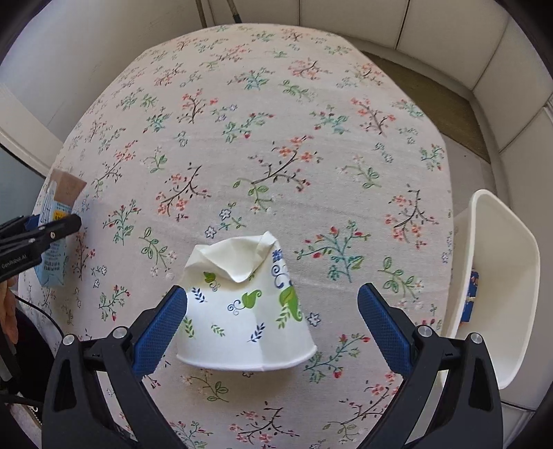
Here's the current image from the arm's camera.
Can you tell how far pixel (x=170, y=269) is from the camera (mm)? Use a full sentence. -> In camera coordinates, pixel (x=170, y=269) has a depth of 157 mm.
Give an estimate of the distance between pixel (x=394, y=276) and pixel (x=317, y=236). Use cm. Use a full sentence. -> The direct distance between pixel (x=394, y=276) and pixel (x=317, y=236) works out to 6.9 cm.
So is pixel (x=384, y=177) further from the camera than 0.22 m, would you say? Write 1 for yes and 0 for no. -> 0
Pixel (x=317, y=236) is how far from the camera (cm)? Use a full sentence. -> The distance between the lens and pixel (x=317, y=236) is 15.6 cm.
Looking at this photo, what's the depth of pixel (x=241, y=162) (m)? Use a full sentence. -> Pixel (x=241, y=162) appears at a camera distance of 0.178 m.
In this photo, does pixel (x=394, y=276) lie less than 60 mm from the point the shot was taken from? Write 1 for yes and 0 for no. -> 0
